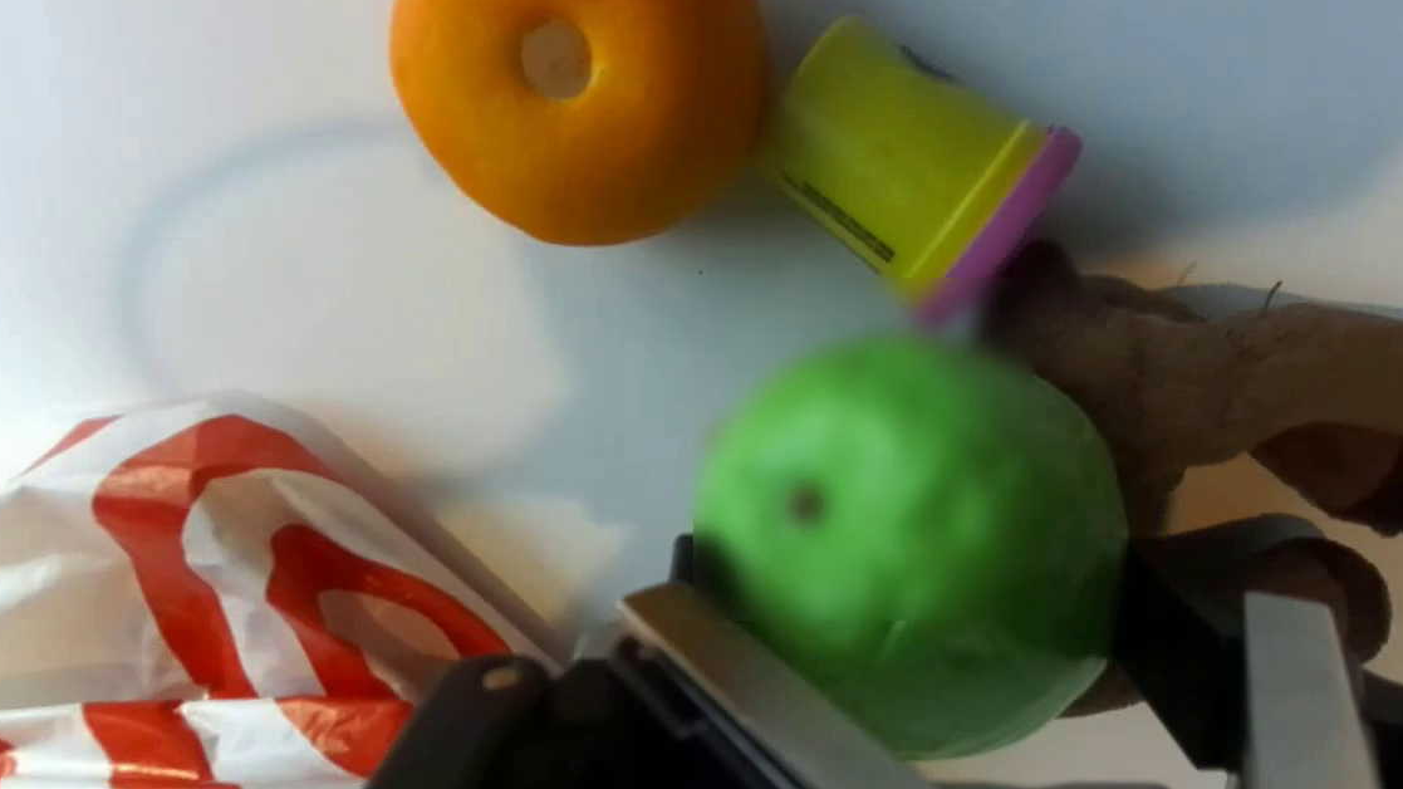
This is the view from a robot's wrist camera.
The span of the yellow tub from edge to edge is 4 centimeters.
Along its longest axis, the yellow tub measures 6 centimeters.
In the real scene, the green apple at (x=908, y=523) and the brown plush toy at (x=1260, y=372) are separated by 9 centimeters, point to point.
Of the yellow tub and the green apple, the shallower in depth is the green apple.
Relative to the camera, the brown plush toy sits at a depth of 17 centimeters.
